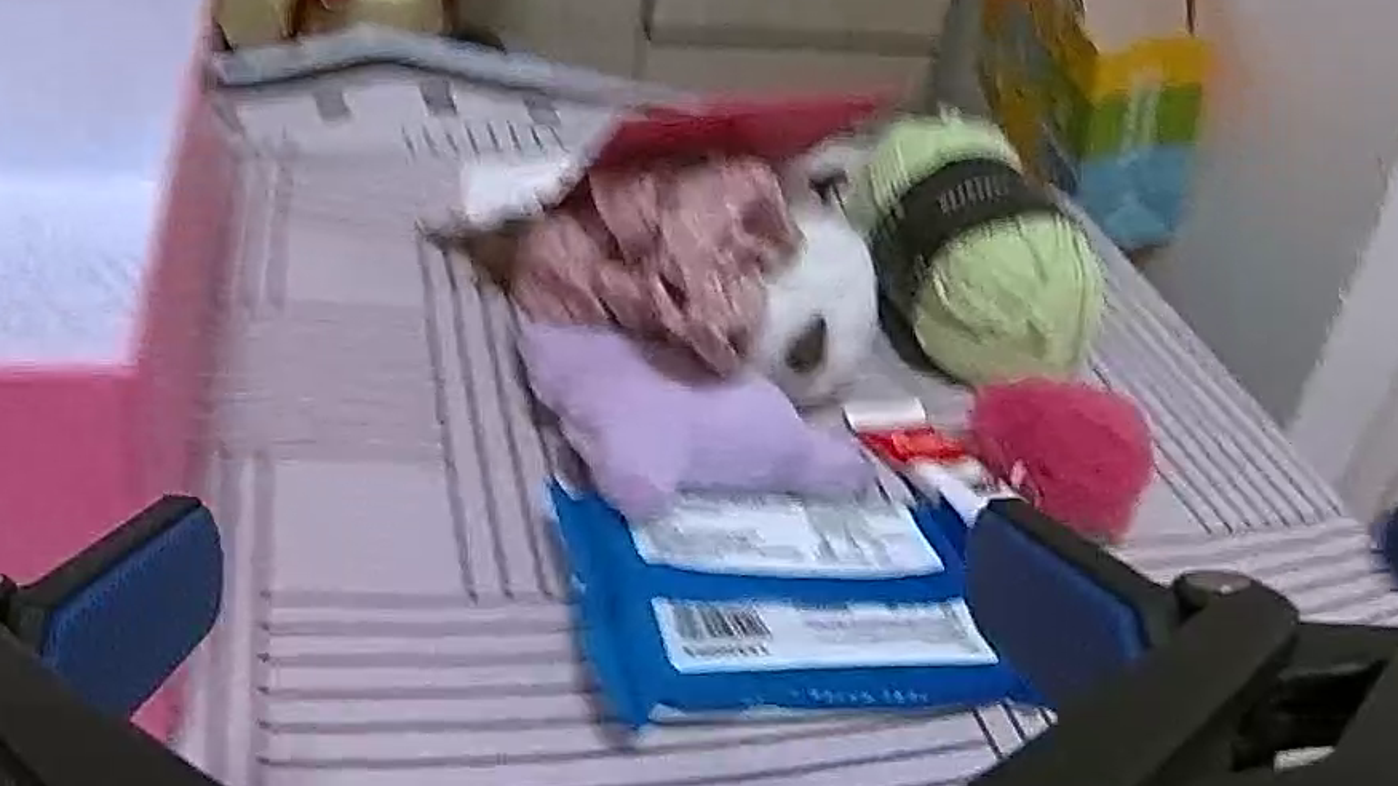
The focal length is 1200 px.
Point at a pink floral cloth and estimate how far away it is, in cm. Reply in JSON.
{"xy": [647, 250], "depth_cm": 34.2}
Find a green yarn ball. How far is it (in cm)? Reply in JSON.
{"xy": [1012, 301], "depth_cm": 40.3}
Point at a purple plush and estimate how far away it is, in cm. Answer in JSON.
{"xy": [655, 430], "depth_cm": 31.8}
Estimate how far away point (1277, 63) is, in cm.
76.2
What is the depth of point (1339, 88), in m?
0.698
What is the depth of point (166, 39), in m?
0.439
